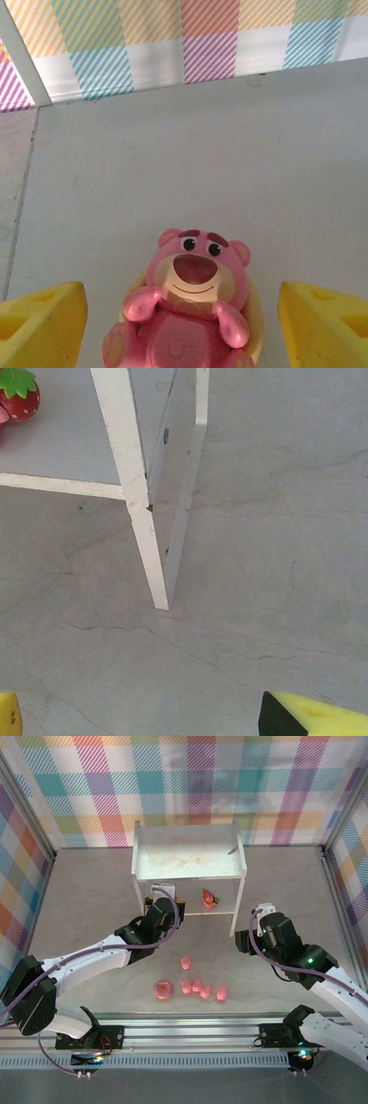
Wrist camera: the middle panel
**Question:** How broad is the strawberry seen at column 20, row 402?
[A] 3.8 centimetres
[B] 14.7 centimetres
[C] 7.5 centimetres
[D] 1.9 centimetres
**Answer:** [D] 1.9 centimetres

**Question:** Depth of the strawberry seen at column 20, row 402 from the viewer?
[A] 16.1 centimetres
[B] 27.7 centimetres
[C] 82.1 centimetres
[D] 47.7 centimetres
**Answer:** [A] 16.1 centimetres

